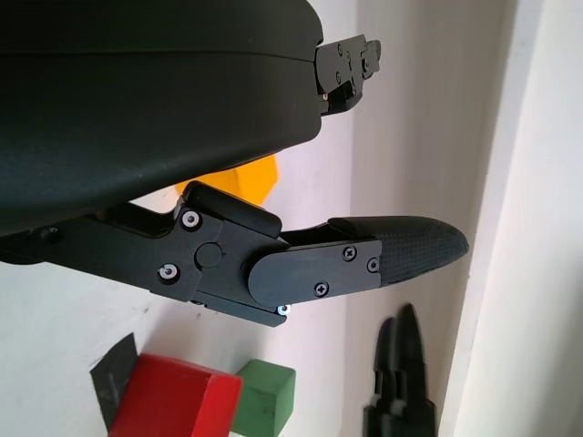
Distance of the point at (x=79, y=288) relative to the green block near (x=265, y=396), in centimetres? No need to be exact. around 16 cm
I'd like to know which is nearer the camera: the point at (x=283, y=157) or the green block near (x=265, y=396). the green block near (x=265, y=396)
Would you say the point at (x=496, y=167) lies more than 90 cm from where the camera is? no
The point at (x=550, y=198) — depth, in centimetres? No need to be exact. around 45 cm
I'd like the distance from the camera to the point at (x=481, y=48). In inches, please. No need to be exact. around 16 in
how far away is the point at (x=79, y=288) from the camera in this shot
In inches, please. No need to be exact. around 6 in
